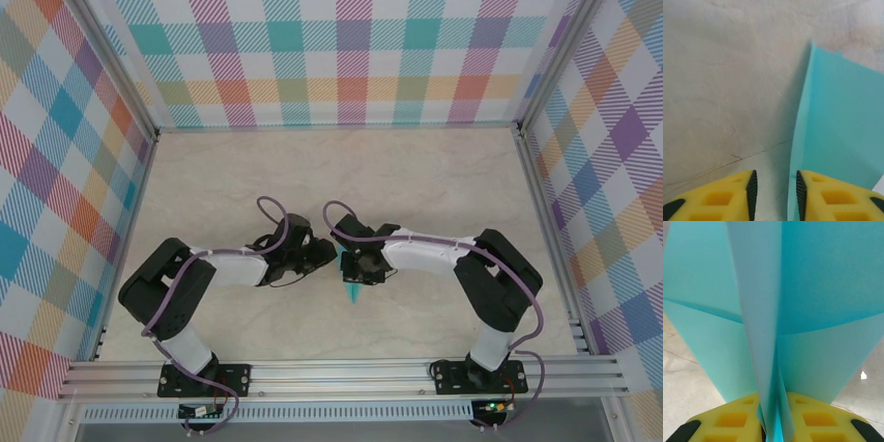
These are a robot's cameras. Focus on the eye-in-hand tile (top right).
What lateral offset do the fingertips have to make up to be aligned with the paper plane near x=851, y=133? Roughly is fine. right: 6 centimeters
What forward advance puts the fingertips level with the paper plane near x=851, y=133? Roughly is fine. roughly 5 centimeters
